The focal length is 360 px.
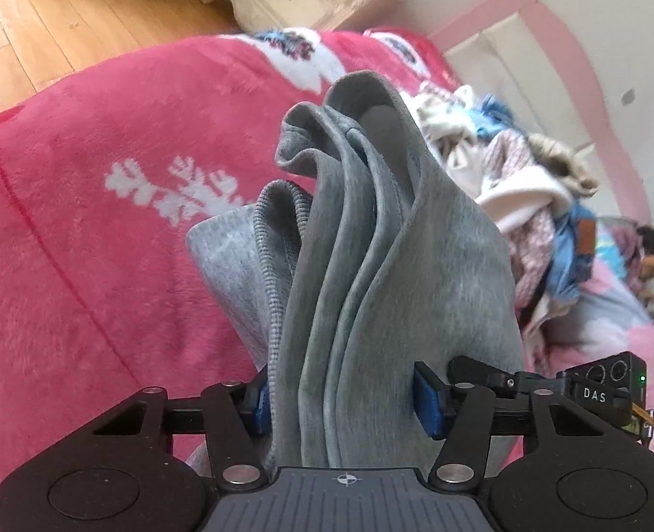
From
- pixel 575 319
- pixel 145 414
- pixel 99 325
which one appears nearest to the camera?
pixel 145 414

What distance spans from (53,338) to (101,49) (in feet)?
3.261

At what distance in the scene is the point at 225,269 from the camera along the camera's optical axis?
13.6 centimetres

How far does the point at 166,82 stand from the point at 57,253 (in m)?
0.161

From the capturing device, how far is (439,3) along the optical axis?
110.6cm

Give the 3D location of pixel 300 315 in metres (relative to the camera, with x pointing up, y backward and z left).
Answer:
(-0.015, -0.109, 0.008)

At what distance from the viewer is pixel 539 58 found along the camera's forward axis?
1032 millimetres

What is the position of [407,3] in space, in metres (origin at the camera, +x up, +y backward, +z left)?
(1.082, -1.157, -0.306)

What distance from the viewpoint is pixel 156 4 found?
2.949 feet

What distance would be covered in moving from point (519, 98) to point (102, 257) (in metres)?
1.460

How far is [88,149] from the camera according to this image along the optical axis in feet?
0.560

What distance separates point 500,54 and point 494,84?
12.8 centimetres

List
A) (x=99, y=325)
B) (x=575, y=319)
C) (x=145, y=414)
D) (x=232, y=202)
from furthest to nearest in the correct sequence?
(x=575, y=319) > (x=232, y=202) > (x=99, y=325) > (x=145, y=414)

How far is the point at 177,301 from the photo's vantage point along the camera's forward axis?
0.190 metres

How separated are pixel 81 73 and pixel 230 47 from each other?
16.8 centimetres

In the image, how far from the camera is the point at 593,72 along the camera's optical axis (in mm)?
963

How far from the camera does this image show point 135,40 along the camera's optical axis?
80.3 centimetres

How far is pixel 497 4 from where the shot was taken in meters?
1.006

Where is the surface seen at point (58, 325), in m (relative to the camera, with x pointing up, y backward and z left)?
(-0.026, -0.135, 0.130)

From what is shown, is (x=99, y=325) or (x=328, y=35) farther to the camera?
(x=328, y=35)

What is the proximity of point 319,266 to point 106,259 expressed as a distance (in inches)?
5.01

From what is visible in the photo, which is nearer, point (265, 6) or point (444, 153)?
point (444, 153)

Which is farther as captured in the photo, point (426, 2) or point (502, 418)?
point (426, 2)
